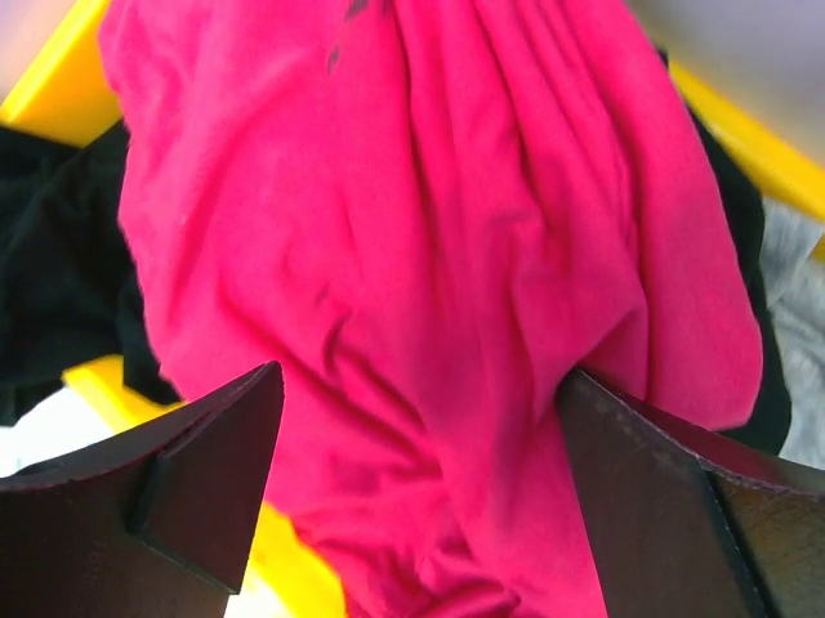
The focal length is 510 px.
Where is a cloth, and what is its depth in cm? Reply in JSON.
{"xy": [433, 206], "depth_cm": 14.3}
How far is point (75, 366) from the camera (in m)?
0.211
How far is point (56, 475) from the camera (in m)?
0.066
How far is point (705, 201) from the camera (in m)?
0.124
